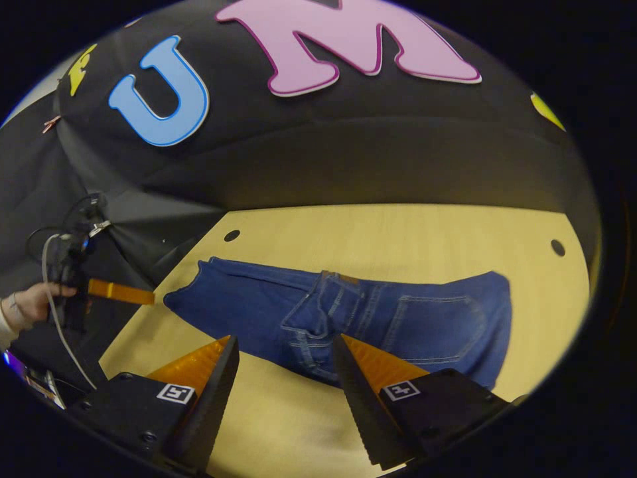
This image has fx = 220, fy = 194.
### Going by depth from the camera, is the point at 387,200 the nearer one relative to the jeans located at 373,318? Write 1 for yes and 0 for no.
0

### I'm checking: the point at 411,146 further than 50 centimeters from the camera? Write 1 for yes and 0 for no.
0

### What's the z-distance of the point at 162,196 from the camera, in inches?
It's 24.1 inches away.

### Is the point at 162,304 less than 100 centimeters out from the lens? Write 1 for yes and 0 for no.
1

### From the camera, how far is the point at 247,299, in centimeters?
Somewhere near 36.6 centimeters.

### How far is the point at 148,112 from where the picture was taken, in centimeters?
29.1 centimeters, roughly.

